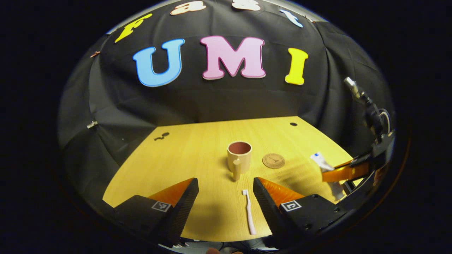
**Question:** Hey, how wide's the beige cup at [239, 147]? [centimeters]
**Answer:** 7.2 cm.

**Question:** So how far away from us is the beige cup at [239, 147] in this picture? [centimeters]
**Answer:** 37.5 cm.

